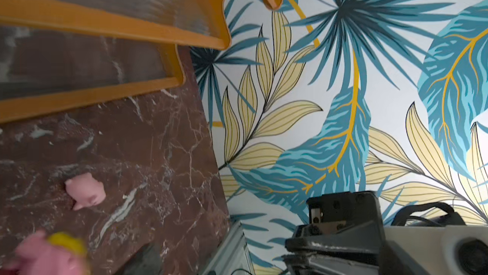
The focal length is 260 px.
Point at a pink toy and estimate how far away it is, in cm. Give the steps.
Pixel: (86, 190)
Opposite edges: (80, 174), (90, 206)
Span in pixels = √((90 − 80)² + (206 − 174)²) = 34 px
True span ≈ 4.0 cm
Distance from the camera = focal length × true span / span in pixels = 260 × 4.0 / 34 = 30.6 cm
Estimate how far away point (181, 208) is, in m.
0.537
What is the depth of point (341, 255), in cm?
16.5
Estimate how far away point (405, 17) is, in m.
0.685
